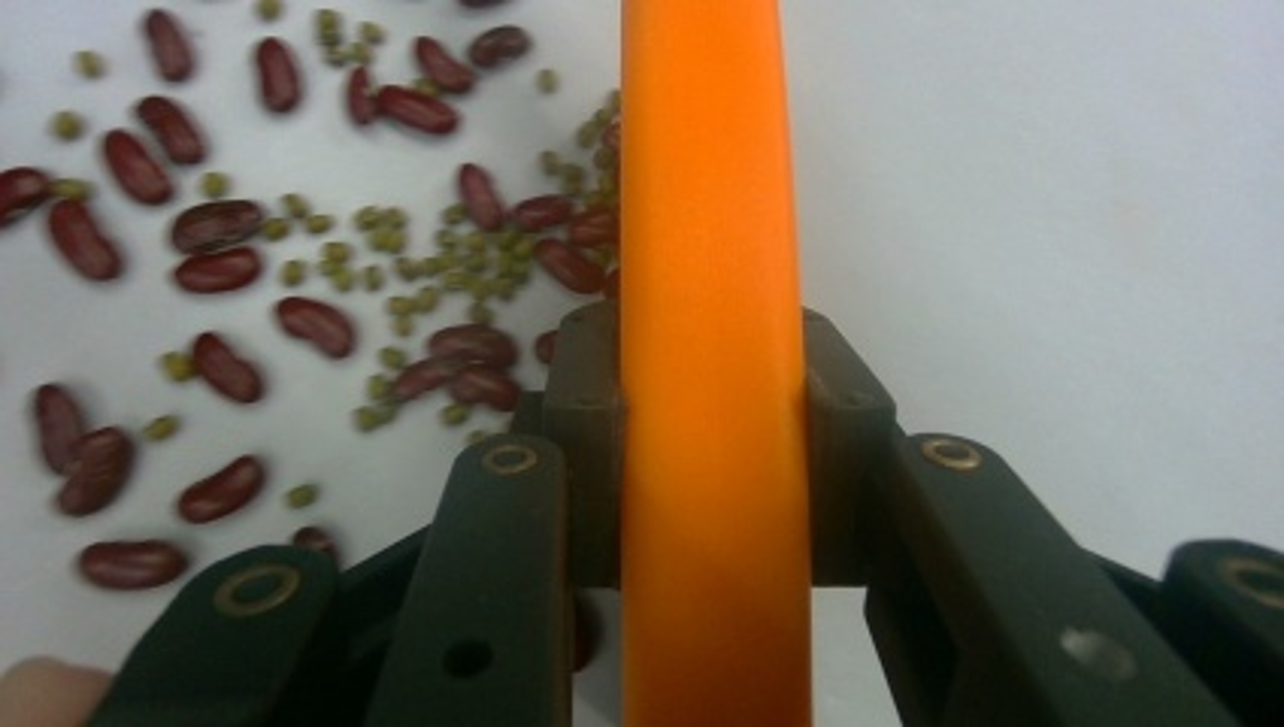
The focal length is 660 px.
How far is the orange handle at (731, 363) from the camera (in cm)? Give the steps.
Physical size ≈ 2.0 cm
Endpoints: (622, 363), (800, 363)
Size in pixels = 800 - 622 = 178 px
Distance = focal length × physical size / size in pixels = 660 × 2.0 / 178 = 7.4 cm
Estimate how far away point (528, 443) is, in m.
0.07
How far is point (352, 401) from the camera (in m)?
0.13
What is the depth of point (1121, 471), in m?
0.17
